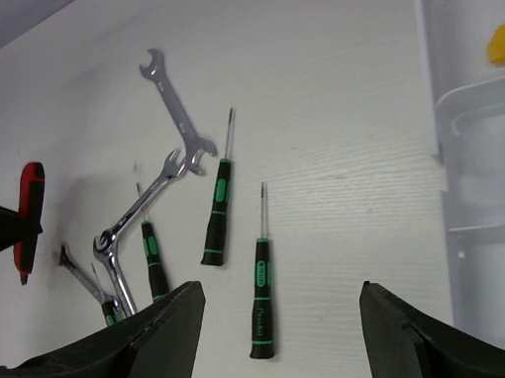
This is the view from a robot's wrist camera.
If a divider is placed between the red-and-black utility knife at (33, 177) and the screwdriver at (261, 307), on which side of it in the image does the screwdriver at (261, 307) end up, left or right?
right
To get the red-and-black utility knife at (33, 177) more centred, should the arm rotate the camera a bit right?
no
